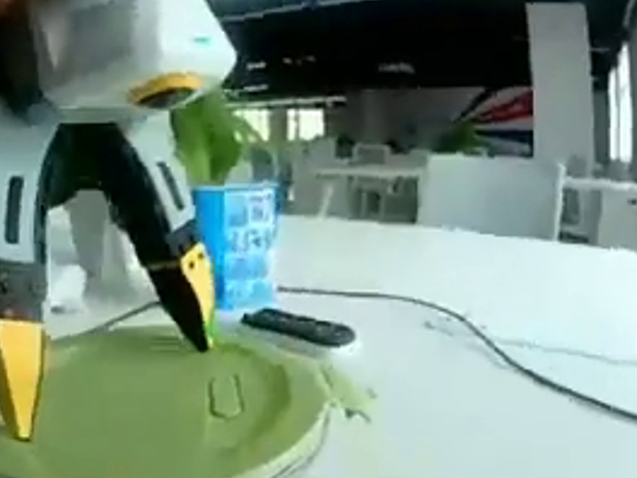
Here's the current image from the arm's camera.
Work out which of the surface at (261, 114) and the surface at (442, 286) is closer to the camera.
The surface at (442, 286)
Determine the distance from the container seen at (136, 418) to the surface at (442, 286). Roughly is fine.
About 2 feet
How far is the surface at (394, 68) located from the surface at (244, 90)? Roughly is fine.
About 6 feet
